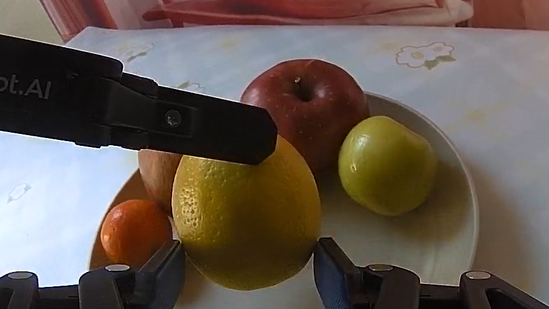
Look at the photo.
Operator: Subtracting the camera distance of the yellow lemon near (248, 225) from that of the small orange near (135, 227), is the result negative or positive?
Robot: positive
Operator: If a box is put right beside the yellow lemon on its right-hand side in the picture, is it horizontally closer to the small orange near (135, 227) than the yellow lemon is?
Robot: no
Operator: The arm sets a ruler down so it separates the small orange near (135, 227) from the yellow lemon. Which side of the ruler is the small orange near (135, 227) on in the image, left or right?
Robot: left
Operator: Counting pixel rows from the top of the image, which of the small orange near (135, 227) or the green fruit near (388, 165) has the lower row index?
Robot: the green fruit
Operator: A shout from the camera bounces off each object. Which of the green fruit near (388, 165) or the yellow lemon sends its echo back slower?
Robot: the green fruit
